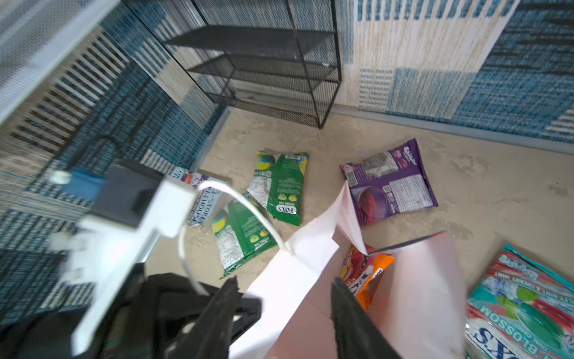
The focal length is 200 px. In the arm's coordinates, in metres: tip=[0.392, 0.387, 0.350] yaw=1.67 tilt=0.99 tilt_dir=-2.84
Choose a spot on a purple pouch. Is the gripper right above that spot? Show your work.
Purple pouch: at (387, 180)
Going straight down, the gripper lands at: (334, 292)
Error right in the picture ≈ 0.127 m
Error up in the picture ≈ 0.179 m
Picture right, in the arm's axes = (cos(yaw), sin(yaw)) = (cos(1.67), sin(1.67)) = (-0.099, 0.995)
Picture up, in the arm's axes = (-sin(yaw), cos(yaw)) = (-0.995, -0.099)
Move = error right · picture right + error up · picture up = 0.127 · (-0.099, 0.995) + 0.179 · (-0.995, -0.099) = (-0.191, 0.109) m
Target = tip + move = (0.392, 0.387) + (-0.191, 0.109) = (0.201, 0.496) m
Length of the move = √((-0.191)² + 0.109²) = 0.220 m
Lined up (within 0.02 m)? 0.220 ≥ 0.02, so no
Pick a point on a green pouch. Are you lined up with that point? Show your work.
Green pouch: at (276, 187)
Going straight down, the gripper lands at: (334, 292)
Error right in the picture ≈ -0.102 m
Error up in the picture ≈ 0.196 m
Picture right, in the arm's axes = (cos(yaw), sin(yaw)) = (cos(1.67), sin(1.67)) = (-0.099, 0.995)
Picture up, in the arm's axes = (-sin(yaw), cos(yaw)) = (-0.995, -0.099)
Move = error right · picture right + error up · picture up = -0.102 · (-0.099, 0.995) + 0.196 · (-0.995, -0.099) = (-0.185, -0.121) m
Target = tip + move = (0.392, 0.387) + (-0.185, -0.121) = (0.207, 0.266) m
Length of the move = √((-0.185)² + (-0.121)²) = 0.221 m
Lined up (within 0.02 m)? 0.221 ≥ 0.02, so no
